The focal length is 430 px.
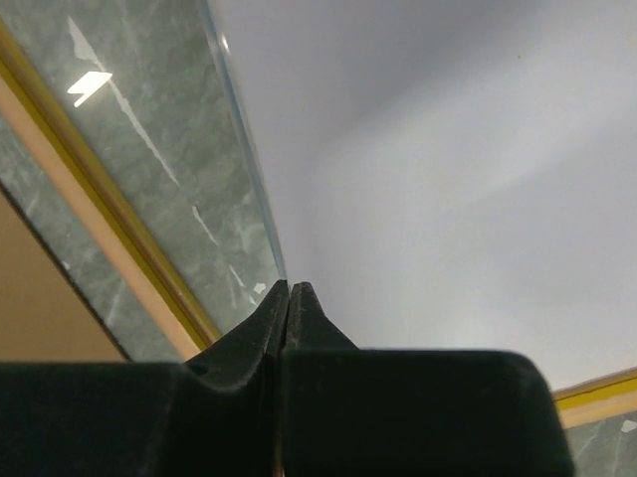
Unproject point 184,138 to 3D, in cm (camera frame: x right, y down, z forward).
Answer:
(-7.3, -5.4, 23.3)

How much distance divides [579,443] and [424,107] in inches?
9.39

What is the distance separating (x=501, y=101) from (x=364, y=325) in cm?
14.4

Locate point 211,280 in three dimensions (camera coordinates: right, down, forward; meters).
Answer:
(-0.066, 0.026, 0.265)

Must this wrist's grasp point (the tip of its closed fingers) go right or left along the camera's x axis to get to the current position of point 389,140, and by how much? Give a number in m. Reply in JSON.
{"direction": "right", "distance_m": 0.044}

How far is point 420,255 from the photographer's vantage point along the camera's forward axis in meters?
0.24

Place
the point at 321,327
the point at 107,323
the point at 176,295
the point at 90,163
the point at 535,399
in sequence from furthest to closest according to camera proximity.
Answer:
1. the point at 107,323
2. the point at 176,295
3. the point at 90,163
4. the point at 321,327
5. the point at 535,399

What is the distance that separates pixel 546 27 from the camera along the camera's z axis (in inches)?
7.61

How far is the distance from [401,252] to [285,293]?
12.8cm

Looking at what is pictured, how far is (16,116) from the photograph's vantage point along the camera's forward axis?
220mm

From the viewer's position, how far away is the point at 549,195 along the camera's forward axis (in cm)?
22.1

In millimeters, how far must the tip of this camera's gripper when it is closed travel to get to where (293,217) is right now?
99

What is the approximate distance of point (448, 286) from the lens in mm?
248

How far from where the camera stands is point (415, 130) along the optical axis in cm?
21.7

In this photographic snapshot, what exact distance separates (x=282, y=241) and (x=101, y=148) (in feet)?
0.38

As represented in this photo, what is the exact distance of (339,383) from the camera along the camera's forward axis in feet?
0.11

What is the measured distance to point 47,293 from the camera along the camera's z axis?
0.28 m

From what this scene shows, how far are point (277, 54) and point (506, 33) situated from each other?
10.7 centimetres

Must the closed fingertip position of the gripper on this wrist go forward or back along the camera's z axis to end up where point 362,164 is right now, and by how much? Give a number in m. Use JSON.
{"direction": "forward", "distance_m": 0.078}

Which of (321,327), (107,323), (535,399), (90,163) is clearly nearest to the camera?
(535,399)

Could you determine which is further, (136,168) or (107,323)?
(107,323)

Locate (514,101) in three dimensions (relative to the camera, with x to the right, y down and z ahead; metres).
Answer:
(0.094, -0.065, 0.207)

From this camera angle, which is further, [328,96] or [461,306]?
[461,306]

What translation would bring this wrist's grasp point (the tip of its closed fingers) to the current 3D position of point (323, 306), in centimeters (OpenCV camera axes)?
(1.1, 2.3, 11.3)

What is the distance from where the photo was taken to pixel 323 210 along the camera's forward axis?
239 millimetres

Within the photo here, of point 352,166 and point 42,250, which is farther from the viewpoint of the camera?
point 42,250
